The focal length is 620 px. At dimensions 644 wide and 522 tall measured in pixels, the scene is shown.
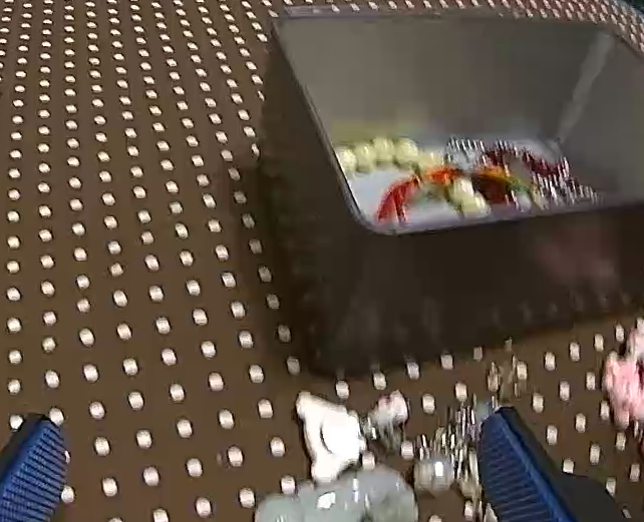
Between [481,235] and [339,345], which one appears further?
[339,345]

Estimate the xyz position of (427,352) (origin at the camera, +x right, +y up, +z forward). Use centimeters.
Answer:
(3.2, -2.7, 18.1)

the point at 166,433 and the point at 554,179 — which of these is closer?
the point at 166,433

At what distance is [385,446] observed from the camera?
0.167 m

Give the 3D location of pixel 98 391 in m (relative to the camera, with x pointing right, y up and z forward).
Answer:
(-0.063, -0.037, 0.165)

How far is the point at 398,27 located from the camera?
0.196 meters

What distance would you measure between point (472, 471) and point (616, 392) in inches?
2.37

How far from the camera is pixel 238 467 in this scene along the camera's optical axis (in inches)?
6.23

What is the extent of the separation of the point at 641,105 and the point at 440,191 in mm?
87

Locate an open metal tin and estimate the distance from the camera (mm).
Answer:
(468,277), 154 mm

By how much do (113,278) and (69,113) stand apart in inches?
3.55

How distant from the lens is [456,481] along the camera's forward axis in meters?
0.163

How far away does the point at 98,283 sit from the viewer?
0.616 ft

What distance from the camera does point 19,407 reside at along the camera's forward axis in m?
0.157

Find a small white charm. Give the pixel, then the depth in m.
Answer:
(331, 434), 0.160 m

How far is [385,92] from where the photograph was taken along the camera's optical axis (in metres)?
0.218

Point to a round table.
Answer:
(66, 158)

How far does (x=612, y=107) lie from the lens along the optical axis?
0.742 ft

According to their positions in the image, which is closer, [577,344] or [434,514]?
[434,514]

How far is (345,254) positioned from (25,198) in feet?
0.429

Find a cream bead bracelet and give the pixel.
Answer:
(377, 155)
